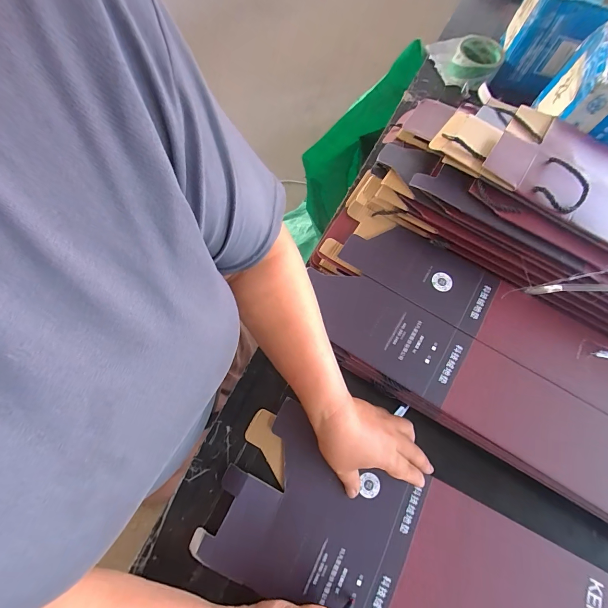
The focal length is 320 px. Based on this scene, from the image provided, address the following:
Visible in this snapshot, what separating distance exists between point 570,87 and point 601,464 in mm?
551

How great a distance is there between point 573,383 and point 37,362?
0.510m

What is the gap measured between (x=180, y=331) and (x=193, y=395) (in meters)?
0.055

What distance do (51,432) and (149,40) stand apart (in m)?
0.194

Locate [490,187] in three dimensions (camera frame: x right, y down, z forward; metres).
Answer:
(0.226, -0.141, 0.389)

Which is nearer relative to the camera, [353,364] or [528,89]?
[353,364]

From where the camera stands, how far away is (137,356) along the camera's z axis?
0.605 ft

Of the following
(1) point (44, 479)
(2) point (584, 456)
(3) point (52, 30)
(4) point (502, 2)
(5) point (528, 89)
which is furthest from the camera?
(4) point (502, 2)

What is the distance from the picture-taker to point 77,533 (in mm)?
182

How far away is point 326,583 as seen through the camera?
1.158 ft

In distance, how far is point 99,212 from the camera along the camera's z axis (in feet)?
0.488

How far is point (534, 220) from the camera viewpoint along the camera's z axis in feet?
1.260

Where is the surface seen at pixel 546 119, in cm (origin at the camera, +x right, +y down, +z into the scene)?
(33.6, -25.6, 44.6)

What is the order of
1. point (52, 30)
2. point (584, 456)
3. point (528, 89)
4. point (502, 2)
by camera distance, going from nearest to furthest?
point (52, 30)
point (584, 456)
point (528, 89)
point (502, 2)

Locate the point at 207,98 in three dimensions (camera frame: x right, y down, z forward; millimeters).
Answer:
(-58, -123, 192)

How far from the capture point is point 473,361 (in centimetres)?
39.1

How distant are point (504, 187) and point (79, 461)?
1.551 ft

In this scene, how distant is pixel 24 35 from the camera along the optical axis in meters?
0.115

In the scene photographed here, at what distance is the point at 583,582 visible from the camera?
0.361m

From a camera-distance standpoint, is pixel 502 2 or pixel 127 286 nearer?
pixel 127 286

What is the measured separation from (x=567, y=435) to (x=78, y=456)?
1.552 feet

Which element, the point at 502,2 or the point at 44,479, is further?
the point at 502,2

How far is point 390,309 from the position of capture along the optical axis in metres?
0.409
